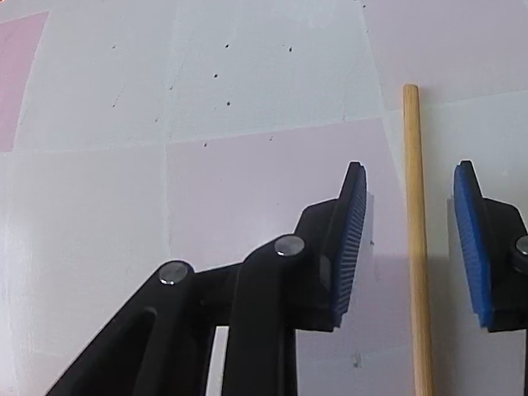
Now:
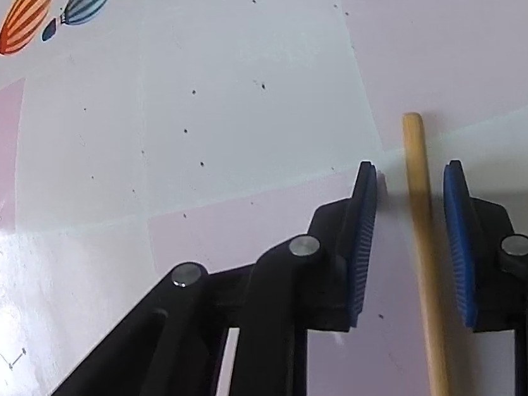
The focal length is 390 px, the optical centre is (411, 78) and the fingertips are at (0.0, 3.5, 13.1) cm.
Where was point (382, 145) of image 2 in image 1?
[384, 106]
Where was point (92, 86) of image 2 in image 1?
[120, 30]
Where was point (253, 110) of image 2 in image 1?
[277, 67]
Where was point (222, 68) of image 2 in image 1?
[253, 31]
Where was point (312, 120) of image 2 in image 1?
[329, 80]
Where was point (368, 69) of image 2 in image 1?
[378, 49]
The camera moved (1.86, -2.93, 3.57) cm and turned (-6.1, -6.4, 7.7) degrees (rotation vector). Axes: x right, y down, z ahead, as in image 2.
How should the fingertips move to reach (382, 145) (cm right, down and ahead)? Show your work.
Match in image 1: (384, 106)
Lens distortion: small
Without the rotation = (384, 106) rotated by (6.1, 6.4, -7.7) degrees = (429, 65)
Shift in y = 65 - 145 = -80 px
Pixels from centre = 65 - 78 = -13 px
Depth = (focal length × move down - pixels from centre × move ahead) / shift = (390 × (-2.93) - (-13) × 3.57) / (-80) = (-1142.7 - (-46.41)) / (-80) = -1096.29 / (-80) = 13.7 cm
Right of the camera = (x - centre x) × depth / focal length = (382 - 411) × 13.7 / 390 = -1.0 cm
Down from the camera = (y - centre y) × depth / focal length = (145 - 78) × 13.7 / 390 = 2.4 cm
From the fingertips = (right, down, depth) - fingertips = (-1.0, 2.4, 13.7) - (0.0, 3.5, 13.1) = (-1.0, -1.1, 0.6) cm
Would closing now pinch that exact spot? maybe
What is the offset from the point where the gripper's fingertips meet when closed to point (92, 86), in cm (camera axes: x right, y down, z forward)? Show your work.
Match in image 1: (120, 30)
Lens distortion: too large to triangulate
Estimated depth ≈ 14.4 cm
Right of the camera ≈ -15.8 cm
Down from the camera ≈ 0.4 cm
From the fingertips = (right, down, depth) - fingertips = (-15.8, 0.4, 14.4) - (0.0, 3.5, 13.1) = (-15.8, -3.1, 1.3) cm
Would closing now pinch that exact spot? no
